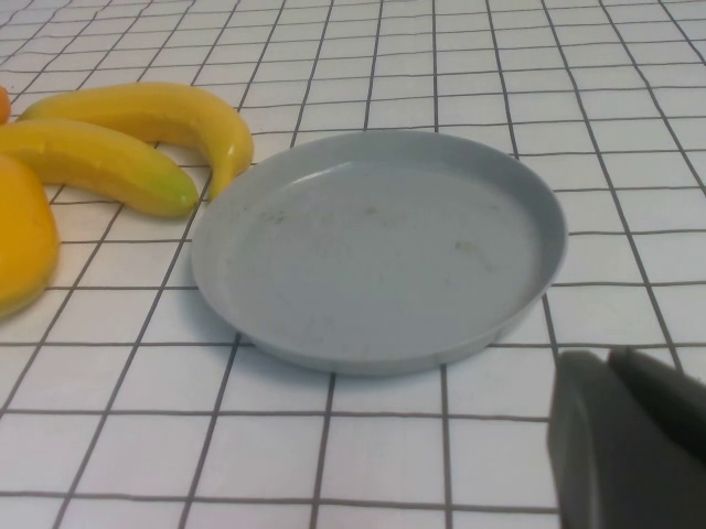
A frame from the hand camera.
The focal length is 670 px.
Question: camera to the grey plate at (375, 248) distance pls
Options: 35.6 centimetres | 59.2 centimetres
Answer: 35.6 centimetres

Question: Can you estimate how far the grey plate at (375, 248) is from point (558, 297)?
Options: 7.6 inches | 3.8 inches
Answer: 3.8 inches

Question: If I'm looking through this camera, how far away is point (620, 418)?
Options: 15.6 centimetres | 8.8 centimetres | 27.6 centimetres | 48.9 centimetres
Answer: 8.8 centimetres

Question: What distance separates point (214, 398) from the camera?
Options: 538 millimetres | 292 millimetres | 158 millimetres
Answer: 292 millimetres

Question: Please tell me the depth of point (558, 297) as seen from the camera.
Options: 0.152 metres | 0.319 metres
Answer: 0.319 metres

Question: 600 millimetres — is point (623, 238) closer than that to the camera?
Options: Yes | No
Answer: Yes

